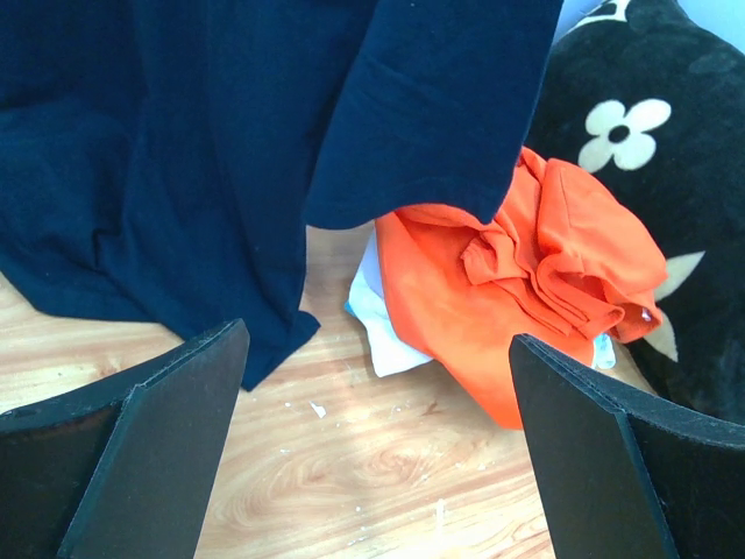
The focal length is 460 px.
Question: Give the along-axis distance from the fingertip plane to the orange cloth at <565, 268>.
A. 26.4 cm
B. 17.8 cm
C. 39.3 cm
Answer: B.

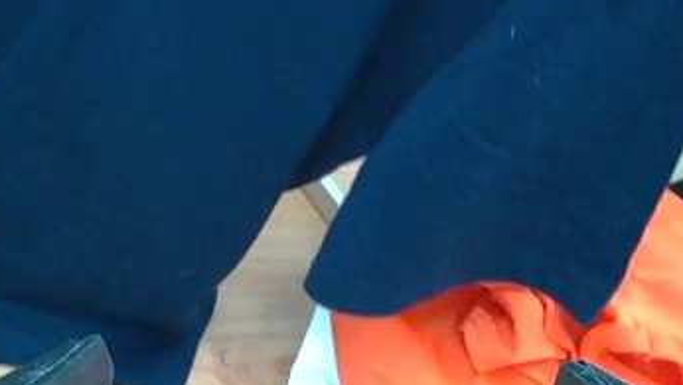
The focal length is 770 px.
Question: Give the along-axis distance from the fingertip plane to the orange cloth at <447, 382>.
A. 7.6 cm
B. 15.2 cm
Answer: B.

